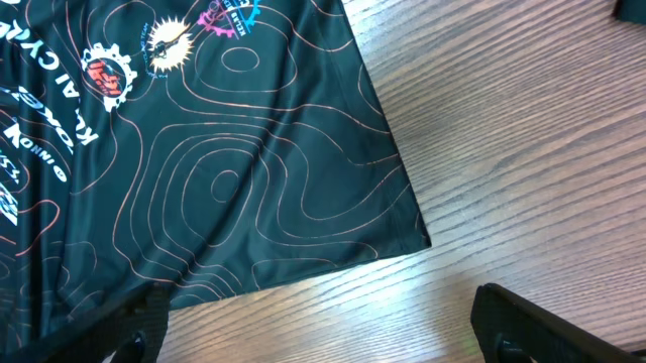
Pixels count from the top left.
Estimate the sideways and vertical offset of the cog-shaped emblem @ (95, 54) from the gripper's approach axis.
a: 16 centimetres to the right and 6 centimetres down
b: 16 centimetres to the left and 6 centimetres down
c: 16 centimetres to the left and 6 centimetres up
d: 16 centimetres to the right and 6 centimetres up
c
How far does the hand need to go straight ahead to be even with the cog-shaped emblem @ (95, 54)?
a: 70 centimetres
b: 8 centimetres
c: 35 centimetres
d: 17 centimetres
d
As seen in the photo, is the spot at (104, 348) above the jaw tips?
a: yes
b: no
b
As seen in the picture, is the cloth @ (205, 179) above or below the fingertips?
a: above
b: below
a
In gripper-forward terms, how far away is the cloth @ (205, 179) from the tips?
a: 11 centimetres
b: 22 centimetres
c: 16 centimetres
c
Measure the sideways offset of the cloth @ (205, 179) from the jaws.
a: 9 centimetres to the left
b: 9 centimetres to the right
a
